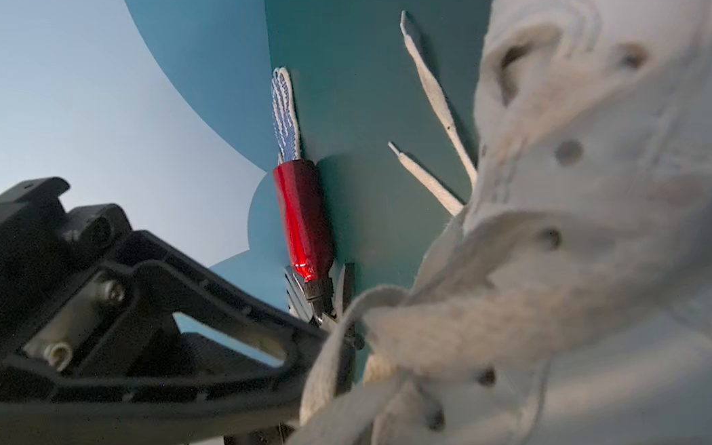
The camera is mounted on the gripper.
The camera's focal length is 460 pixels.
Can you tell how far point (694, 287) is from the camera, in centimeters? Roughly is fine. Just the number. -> 7
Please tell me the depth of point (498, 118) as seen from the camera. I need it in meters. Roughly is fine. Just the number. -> 0.08
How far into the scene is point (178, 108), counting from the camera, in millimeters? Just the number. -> 684
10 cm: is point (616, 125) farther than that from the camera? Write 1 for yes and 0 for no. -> 0
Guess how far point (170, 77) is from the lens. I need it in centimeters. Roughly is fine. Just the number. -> 67
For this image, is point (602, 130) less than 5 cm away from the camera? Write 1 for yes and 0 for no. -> 0
